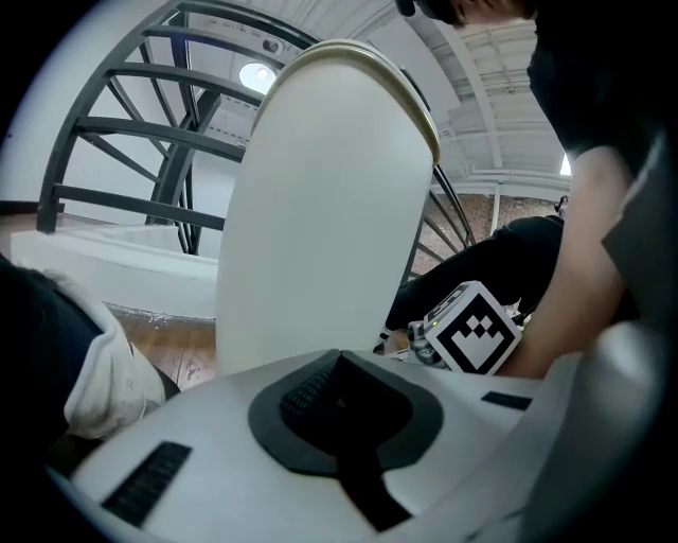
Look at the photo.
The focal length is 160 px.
Find the difference in distance from the camera, the surface at column 459, row 176 versus the surface at column 448, row 312.
a) 9.08 metres b) 3.42 metres c) 5.57 metres
b

Please verify whether the lens is less than 0.06 metres from the surface at column 465, row 360.
a) Yes b) No
b

What's the 3D distance the surface at column 468, row 142 to the surface at column 459, row 176?
a) 0.81 metres b) 1.36 metres
b

Which one is less deep in the scene, the surface at column 467, row 228 or the surface at column 443, row 347?
a) the surface at column 443, row 347 b) the surface at column 467, row 228
a

Quick one: depth of the surface at column 463, row 181?
a) 31.33 metres b) 7.30 metres c) 15.12 metres d) 3.52 metres
d

